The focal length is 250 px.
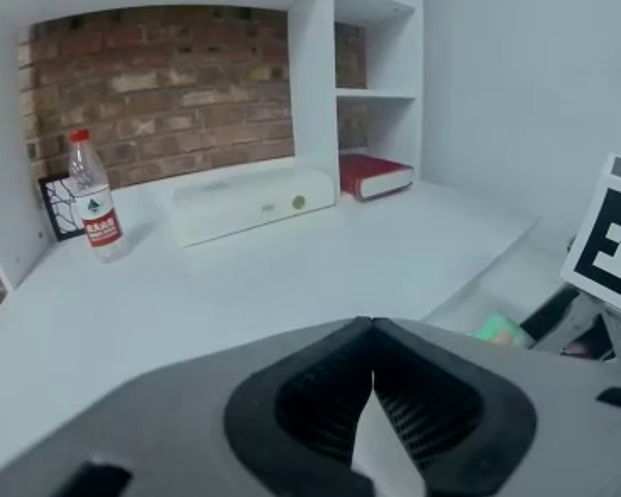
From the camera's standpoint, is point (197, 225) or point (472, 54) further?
point (472, 54)

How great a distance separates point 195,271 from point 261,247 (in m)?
0.110

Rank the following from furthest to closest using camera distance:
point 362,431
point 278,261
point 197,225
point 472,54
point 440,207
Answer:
point 472,54
point 440,207
point 197,225
point 278,261
point 362,431

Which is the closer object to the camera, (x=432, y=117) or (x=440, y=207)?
(x=440, y=207)

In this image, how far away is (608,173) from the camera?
2.84 inches

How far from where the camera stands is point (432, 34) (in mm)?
692

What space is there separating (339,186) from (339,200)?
0.127 feet

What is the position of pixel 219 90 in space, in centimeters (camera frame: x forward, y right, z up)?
(62.8, -27.4, 42.3)

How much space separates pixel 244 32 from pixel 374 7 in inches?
14.71

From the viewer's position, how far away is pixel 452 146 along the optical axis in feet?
2.708

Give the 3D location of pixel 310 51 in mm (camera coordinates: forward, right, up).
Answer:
(479, -20, 442)

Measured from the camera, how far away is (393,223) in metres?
0.467

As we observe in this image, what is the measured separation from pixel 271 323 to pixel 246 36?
2.445 ft

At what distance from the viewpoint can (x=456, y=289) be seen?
0.951ft

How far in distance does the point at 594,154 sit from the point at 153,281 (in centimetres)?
103.9

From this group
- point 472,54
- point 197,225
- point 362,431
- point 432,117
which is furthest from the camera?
point 432,117

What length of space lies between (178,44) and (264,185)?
470mm

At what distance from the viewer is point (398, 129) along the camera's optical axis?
658 mm

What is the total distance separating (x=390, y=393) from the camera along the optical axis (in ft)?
0.328

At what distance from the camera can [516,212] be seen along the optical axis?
17.47 inches

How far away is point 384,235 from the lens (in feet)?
1.407

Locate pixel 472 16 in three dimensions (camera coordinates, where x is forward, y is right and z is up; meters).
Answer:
(0.518, 0.519, 0.778)

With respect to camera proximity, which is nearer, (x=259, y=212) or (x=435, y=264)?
(x=435, y=264)
